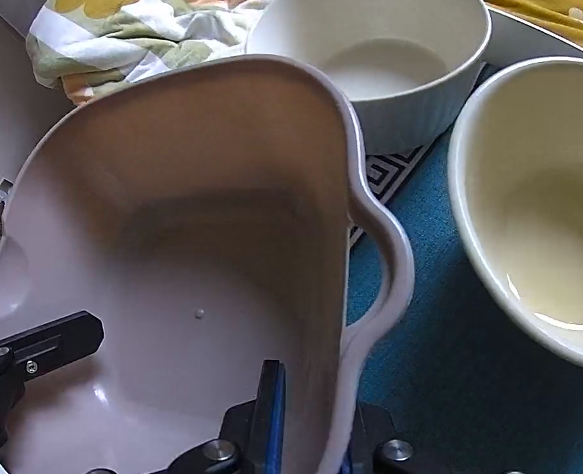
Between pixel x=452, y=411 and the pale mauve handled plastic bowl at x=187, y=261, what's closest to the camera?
Pixel x=452, y=411.
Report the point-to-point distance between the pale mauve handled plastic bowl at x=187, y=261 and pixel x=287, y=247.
5 cm.
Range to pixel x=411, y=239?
16 cm.
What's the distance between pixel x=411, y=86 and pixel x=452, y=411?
15 cm.
